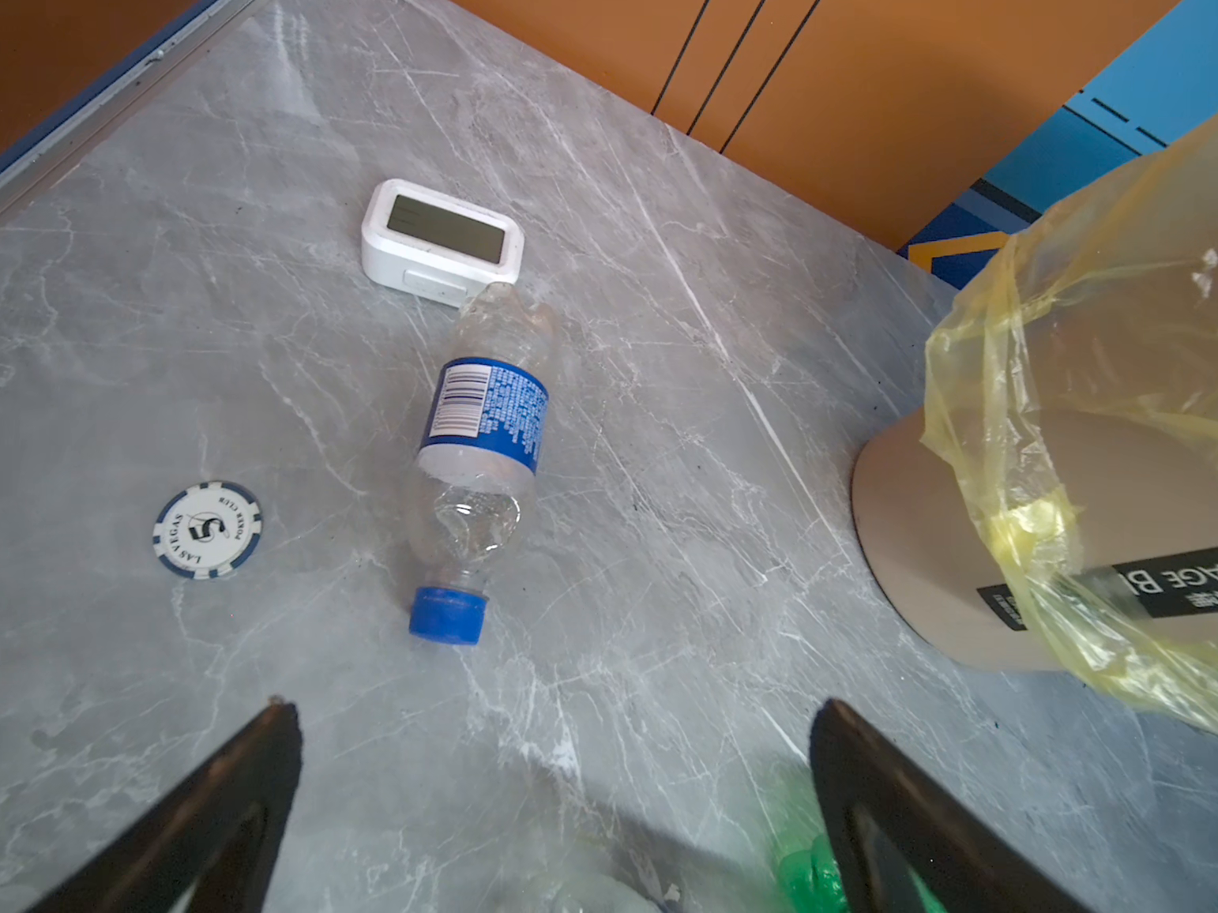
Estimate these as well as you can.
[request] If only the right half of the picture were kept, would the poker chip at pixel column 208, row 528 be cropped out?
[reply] yes
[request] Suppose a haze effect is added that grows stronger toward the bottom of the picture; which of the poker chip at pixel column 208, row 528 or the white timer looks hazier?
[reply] the poker chip
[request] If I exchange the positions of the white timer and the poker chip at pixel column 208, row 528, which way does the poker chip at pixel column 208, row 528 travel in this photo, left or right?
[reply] right
